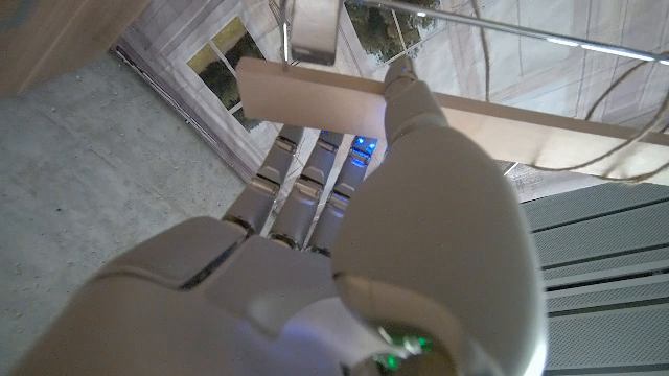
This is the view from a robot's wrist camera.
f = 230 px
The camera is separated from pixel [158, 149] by 22.9 inches.
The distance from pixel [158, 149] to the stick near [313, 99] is 25.0 inches.
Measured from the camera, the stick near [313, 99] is 5.0 inches away.
